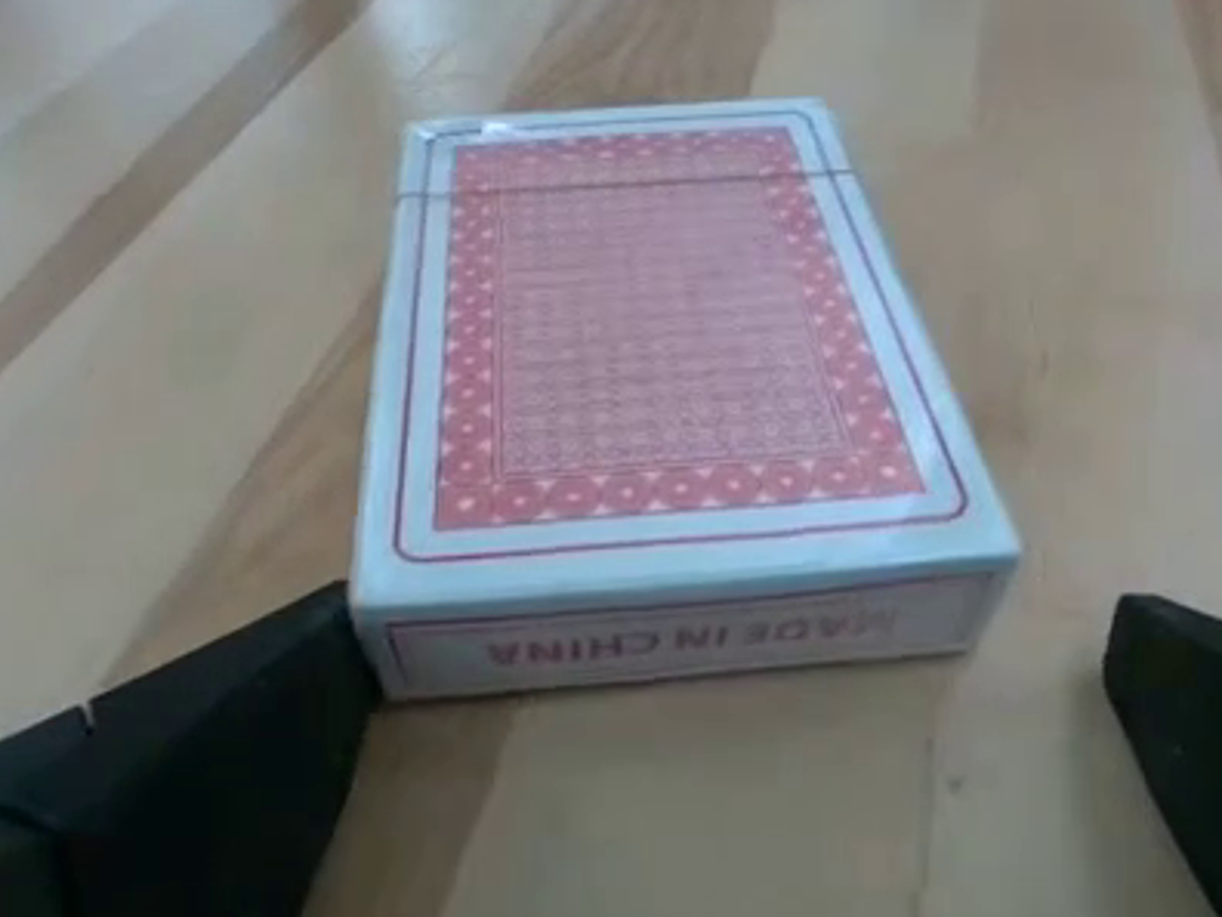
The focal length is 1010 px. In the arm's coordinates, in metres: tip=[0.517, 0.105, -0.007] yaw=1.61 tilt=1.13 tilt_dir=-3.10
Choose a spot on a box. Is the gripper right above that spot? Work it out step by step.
Box: at (671, 390)
Where the gripper would land: (753, 627)
Offset right in the picture ≈ -0.008 m
Offset up in the picture ≈ 0.020 m
Picture right, in the arm's axes = (cos(yaw), sin(yaw)) = (cos(1.61), sin(1.61)) = (-0.039, 0.999)
Picture up, in the arm's axes = (-sin(yaw), cos(yaw)) = (-0.999, -0.039)
Move = offset right × picture right + offset up × picture up = -0.008 × (-0.039, 0.999) + 0.020 × (-0.999, -0.039) = (-0.020, -0.009) m
Goal = tip + move = (0.517, 0.105) + (-0.020, -0.009) = (0.497, 0.096) m
Length of the move = √((-0.020)² + (-0.009)²) = 0.022 m
Lined up (within 0.02 m)? 0.022 ≥ 0.02, so no
